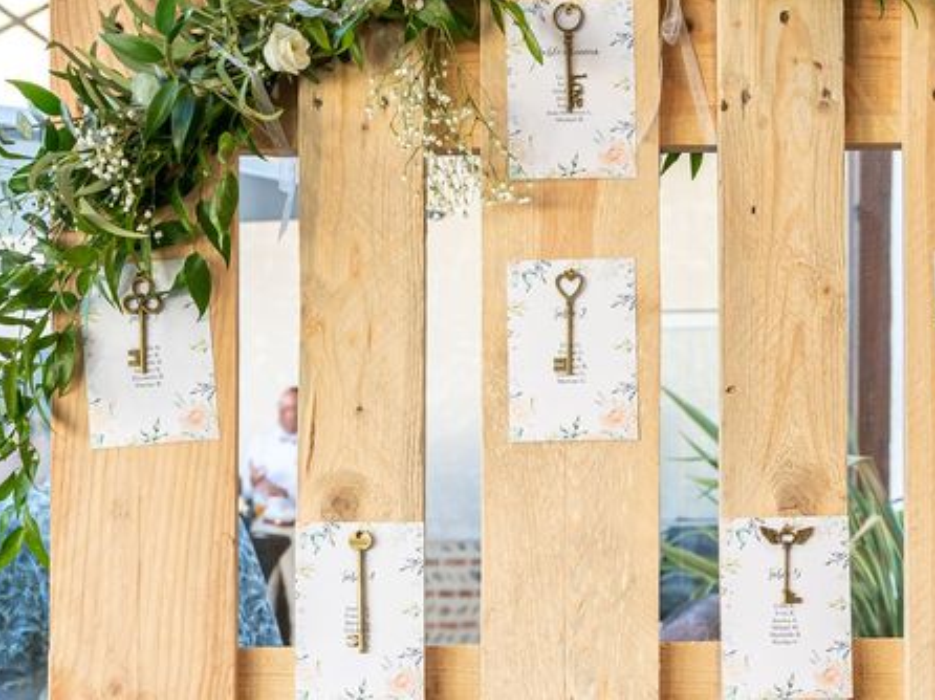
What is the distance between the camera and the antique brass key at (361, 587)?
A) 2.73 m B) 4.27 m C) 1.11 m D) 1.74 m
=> D
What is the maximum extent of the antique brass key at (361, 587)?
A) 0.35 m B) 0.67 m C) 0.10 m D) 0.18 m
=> C
